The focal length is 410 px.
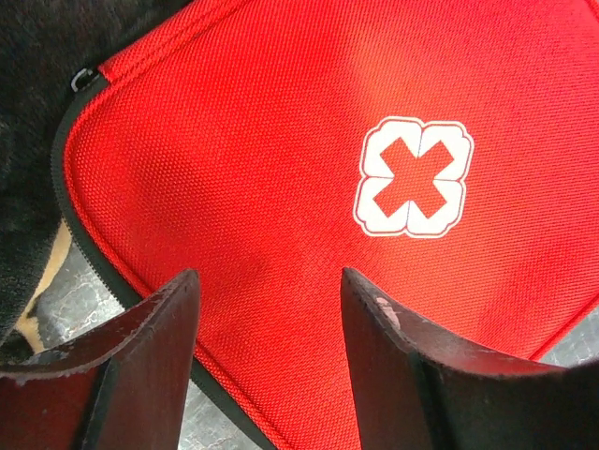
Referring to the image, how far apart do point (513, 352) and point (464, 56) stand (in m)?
0.14

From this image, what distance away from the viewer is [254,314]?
0.17m

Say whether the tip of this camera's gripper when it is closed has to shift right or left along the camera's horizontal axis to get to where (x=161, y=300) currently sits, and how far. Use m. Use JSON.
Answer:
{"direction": "left", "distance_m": 0.026}

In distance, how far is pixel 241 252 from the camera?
0.557ft

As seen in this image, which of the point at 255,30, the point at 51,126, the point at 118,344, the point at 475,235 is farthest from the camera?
the point at 475,235

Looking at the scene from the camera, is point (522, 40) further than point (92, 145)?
Yes

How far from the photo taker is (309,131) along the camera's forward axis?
173 mm

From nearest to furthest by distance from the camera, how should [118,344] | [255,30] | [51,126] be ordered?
1. [118,344]
2. [51,126]
3. [255,30]

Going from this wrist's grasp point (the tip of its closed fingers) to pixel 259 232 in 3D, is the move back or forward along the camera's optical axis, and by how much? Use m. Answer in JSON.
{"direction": "forward", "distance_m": 0.022}

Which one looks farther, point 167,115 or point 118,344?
point 167,115

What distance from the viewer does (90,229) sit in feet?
0.51

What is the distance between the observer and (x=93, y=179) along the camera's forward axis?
0.505 feet

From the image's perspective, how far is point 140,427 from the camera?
0.08 m

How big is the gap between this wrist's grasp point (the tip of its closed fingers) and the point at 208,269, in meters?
0.03

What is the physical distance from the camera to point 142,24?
163mm

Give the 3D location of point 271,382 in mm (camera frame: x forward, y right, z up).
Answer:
(175, -12, -68)

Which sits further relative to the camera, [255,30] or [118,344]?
[255,30]

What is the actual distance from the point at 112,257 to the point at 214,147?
0.06 m

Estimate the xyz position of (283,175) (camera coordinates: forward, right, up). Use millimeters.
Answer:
(172, -7, 21)

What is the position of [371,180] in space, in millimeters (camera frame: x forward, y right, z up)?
(181, 31, 20)

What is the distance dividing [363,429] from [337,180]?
99 millimetres

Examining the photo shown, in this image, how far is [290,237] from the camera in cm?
17.4

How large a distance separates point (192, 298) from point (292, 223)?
0.196ft

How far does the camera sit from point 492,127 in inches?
7.71

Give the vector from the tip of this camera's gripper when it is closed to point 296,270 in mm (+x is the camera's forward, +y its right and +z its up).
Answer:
(27, 10, -1)

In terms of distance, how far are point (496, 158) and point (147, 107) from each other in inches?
6.29

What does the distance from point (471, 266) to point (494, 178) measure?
4.3cm
